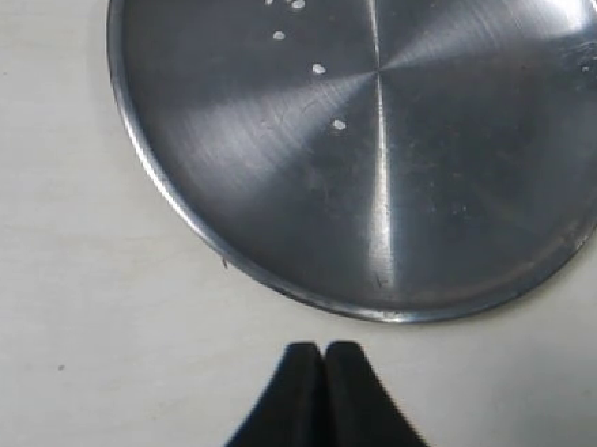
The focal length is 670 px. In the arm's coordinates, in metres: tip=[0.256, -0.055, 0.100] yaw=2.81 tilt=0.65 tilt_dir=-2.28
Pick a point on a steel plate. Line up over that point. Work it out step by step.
Steel plate: at (480, 165)
Going straight down, the gripper lands at: (232, 387)
Offset right in the picture ~ 0.094 m
Offset up in the picture ~ 0.084 m
Picture right, in the arm's axes = (cos(yaw), sin(yaw)) = (cos(2.81), sin(2.81)) = (-0.946, 0.326)
Picture up, in the arm's axes = (-sin(yaw), cos(yaw)) = (-0.326, -0.946)
Move = offset right * picture right + offset up * picture up = 0.094 * (-0.946, 0.326) + 0.084 * (-0.326, -0.946) = (-0.116, -0.049) m
Target = tip + move = (0.256, -0.055) + (-0.116, -0.049) = (0.140, -0.104) m
Length of the move = sqrt((-0.116)**2 + (-0.049)**2) = 0.126 m
Already lined up (within 0.02 m)? 0.126 >= 0.02, so no
